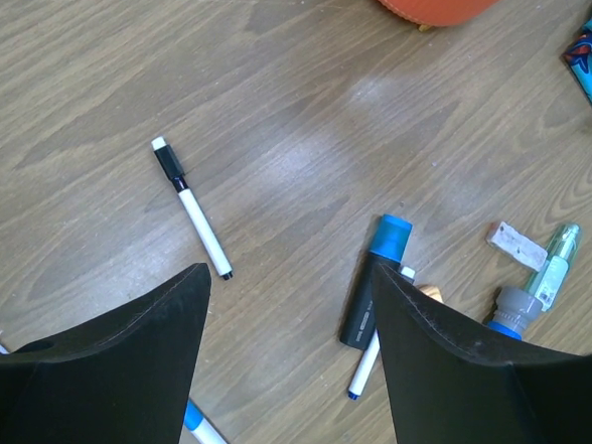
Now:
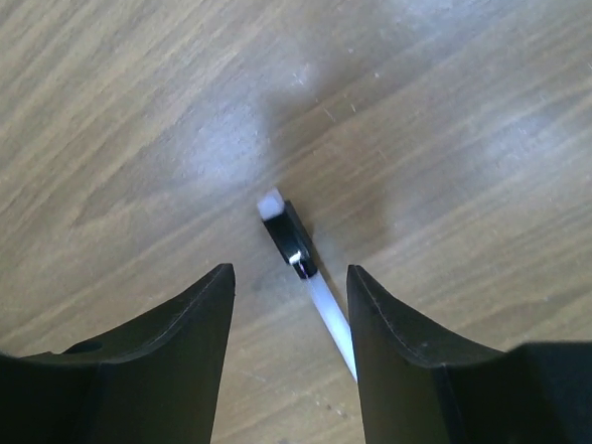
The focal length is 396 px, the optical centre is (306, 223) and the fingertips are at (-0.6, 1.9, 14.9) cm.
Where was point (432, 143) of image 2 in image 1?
[249, 116]
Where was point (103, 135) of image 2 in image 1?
[51, 108]
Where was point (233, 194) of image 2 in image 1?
[135, 145]
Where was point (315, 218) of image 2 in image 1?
[186, 159]
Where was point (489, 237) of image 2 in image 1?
[287, 169]
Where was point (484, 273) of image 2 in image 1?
[289, 191]
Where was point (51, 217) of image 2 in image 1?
out of view
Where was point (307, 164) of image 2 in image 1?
[181, 127]
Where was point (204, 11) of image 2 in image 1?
[125, 48]
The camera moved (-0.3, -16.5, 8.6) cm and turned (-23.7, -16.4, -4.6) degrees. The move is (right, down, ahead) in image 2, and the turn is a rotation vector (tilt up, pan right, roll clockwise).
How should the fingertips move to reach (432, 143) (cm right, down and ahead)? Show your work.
In image 1: (249, 116)
Lens distortion: small
Without the rotation = (249, 116) rotated by (23.7, 16.4, 4.6) degrees = (384, -98)
Shift in y = -98 - 143 = -241 px
Pixels from centre = -98 - 223 = -321 px
Depth = (focal length · move down - pixels from centre · move ahead) / shift = (396 · (-16.5) - (-321) · 8.6) / (-241) = (-6534 - (-2760.6)) / (-241) = -3773.4 / (-241) = 15.7 cm
Right of the camera = (x - centre x) · depth / focal length = (432 - 306) · 15.7 / 396 = 5.0 cm
Down from the camera = (y - centre y) · depth / focal length = (143 - 223) · 15.7 / 396 = -3.2 cm
From the fingertips = (right, down, depth) - fingertips = (5.0, -3.2, 15.7) - (-0.6, 1.9, 14.9) = (5.6, -5.1, 0.8) cm
Between the fingers? no
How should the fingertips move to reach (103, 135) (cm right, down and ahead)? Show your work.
In image 1: (51, 108)
Lens distortion: small
Without the rotation = (51, 108) rotated by (23.7, 16.4, 4.6) degrees = (169, -93)
Shift in y = -93 - 135 = -228 px
Pixels from centre = -93 - 223 = -316 px
Depth = (focal length · move down - pixels from centre · move ahead) / shift = (396 · (-16.5) - (-316) · 8.6) / (-228) = (-6534 - (-2717.6)) / (-228) = -3816.4 / (-228) = 16.7 cm
Right of the camera ≈ -8.7 cm
Down from the camera ≈ -3.8 cm
From the fingertips = (right, down, depth) - fingertips = (-8.7, -3.8, 16.7) - (-0.6, 1.9, 14.9) = (-8.1, -5.7, 1.8) cm
Between the fingers? no
